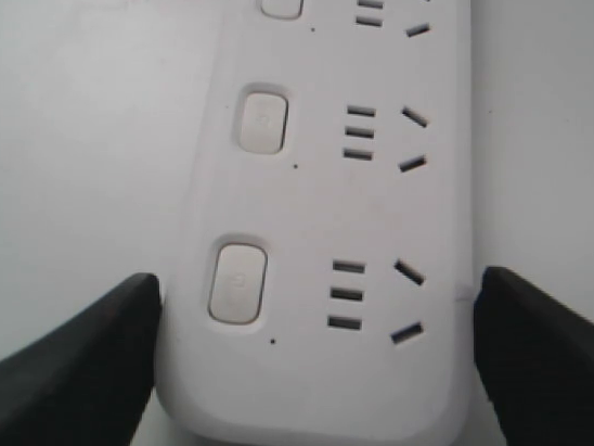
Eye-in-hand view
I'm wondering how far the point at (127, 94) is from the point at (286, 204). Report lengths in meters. 0.080 m
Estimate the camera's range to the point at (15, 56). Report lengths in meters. 0.169 m
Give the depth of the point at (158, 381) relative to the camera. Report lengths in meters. 0.075 m
